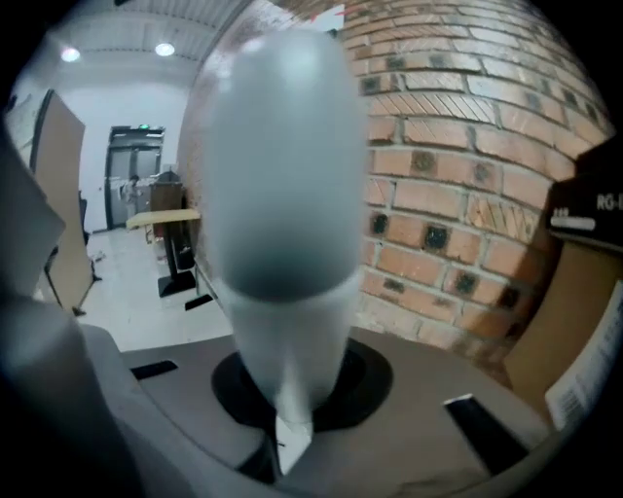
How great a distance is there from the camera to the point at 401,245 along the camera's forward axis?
23.1 cm

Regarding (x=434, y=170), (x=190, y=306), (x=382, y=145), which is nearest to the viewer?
(x=434, y=170)

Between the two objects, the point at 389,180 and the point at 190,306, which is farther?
the point at 190,306

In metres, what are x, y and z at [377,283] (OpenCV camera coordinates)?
(0.140, 0.074, 0.271)

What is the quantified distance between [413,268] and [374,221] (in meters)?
0.11

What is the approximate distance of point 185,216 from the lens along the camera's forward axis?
100.1cm

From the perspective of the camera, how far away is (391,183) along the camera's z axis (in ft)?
0.73

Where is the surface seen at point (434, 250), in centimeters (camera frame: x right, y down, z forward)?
(21.0, 0.7, 19.7)

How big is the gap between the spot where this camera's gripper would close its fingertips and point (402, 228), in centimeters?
22.4

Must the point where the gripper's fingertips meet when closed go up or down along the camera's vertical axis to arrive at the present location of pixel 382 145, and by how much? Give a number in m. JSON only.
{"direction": "up", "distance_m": 0.235}

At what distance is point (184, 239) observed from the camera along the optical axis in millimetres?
1601

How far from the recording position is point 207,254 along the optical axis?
1062 millimetres

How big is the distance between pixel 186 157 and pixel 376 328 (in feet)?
9.32

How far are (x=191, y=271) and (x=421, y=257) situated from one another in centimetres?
197.2

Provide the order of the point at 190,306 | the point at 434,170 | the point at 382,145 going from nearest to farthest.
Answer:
1. the point at 434,170
2. the point at 382,145
3. the point at 190,306

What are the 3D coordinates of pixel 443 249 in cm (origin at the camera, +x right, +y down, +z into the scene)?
(22.1, 0.5, 18.7)

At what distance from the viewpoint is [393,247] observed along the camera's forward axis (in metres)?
0.24

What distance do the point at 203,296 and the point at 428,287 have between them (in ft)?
4.96

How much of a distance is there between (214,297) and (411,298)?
4.497 feet

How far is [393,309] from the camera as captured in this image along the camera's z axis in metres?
0.26

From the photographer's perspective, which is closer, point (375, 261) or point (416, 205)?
point (416, 205)

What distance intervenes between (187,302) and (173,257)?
0.48 m

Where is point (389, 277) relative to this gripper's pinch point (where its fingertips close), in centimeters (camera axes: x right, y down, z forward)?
(16.4, 0.7, 14.7)

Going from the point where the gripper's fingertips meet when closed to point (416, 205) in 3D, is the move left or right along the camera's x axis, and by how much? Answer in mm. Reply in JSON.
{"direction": "right", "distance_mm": 186}

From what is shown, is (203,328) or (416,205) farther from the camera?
(203,328)

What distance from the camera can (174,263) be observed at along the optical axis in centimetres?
116.8

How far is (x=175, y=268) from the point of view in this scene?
1180 mm
